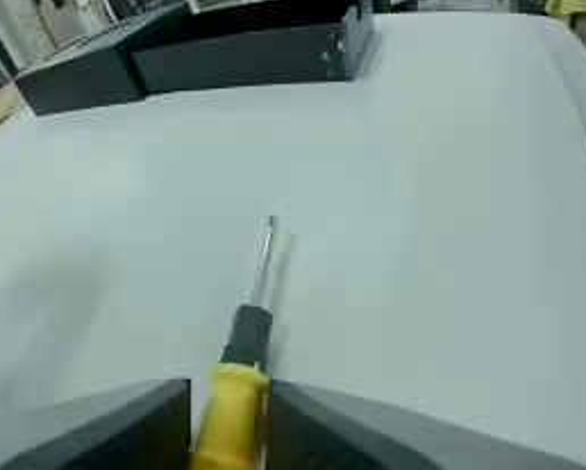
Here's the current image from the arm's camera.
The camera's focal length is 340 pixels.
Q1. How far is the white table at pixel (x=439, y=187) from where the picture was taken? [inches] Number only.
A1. 6.8

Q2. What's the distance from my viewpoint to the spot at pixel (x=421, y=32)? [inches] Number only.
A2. 12.3

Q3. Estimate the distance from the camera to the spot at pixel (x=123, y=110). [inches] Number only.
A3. 13.0

